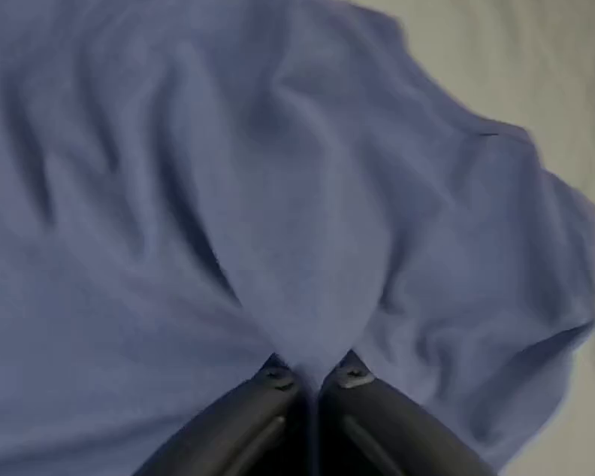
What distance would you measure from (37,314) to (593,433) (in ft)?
1.016

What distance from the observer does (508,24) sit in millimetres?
325

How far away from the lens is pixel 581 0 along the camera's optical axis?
1.282 ft

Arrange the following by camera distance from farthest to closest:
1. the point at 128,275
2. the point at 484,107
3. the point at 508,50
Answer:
the point at 508,50, the point at 484,107, the point at 128,275

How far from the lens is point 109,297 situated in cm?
17.3

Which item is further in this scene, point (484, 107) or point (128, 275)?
point (484, 107)

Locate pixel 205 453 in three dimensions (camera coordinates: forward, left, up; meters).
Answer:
(0.071, 0.017, -0.039)

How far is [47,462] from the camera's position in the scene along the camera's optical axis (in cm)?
15.1

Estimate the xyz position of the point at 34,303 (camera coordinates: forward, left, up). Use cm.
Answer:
(16.6, 11.5, -3.2)

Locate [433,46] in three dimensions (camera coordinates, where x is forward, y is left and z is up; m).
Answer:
(0.291, -0.104, 0.144)

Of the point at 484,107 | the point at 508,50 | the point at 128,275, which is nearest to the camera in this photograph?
the point at 128,275

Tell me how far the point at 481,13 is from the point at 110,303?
0.366m

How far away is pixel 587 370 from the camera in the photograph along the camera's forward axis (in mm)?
223

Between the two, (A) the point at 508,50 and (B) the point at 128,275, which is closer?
(B) the point at 128,275

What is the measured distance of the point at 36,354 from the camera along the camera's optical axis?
16.0cm

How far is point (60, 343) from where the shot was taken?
165mm

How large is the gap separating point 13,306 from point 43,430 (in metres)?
0.055

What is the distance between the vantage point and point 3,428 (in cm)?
14.6

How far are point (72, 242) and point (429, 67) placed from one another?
25.5cm

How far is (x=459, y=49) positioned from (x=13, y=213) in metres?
0.319

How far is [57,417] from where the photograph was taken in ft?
0.505

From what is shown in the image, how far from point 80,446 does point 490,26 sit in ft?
1.347
